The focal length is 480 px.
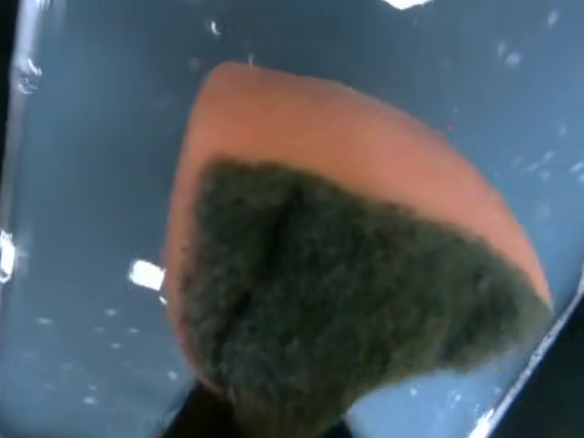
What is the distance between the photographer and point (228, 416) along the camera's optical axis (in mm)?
72

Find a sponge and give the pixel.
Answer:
[346, 296]

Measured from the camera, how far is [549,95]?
125mm

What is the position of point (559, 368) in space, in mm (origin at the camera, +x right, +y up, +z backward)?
(81, -46, -153)

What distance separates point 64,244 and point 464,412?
0.141 meters

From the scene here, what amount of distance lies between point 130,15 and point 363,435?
0.153 m

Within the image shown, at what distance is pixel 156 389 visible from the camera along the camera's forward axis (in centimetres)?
16.8

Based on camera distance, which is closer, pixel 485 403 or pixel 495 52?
pixel 495 52

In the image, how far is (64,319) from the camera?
0.158 metres

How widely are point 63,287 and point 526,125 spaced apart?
0.145 metres

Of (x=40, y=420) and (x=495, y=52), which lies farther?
(x=40, y=420)

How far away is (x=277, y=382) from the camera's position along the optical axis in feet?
0.246

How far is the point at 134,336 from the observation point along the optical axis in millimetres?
159

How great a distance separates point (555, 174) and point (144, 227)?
0.116 metres

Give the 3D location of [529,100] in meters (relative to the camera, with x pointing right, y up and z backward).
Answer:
(0.060, 0.030, -0.125)

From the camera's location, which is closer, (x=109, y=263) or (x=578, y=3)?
(x=578, y=3)

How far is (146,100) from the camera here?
0.423 ft

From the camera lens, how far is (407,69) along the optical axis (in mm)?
123
